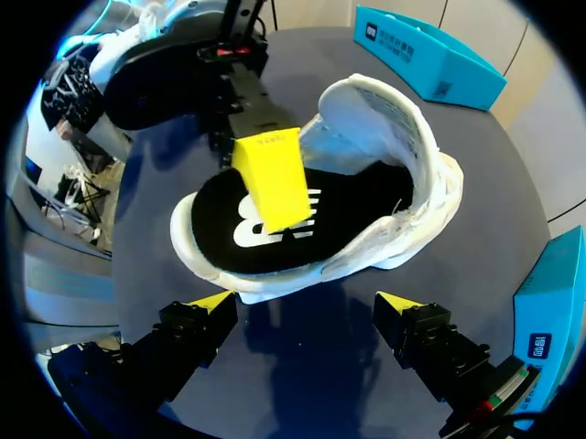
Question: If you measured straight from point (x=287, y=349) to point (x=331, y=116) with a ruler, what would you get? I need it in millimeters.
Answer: Approximately 207 mm

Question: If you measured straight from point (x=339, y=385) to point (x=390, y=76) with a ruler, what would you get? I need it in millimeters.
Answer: Approximately 550 mm

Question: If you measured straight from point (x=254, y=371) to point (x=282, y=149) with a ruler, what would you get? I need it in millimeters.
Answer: Approximately 217 mm

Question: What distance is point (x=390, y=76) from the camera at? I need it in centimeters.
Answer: Approximately 30.4 cm

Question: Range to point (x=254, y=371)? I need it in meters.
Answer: Approximately 0.161 m

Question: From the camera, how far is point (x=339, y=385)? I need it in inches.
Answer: Approximately 6.0 in

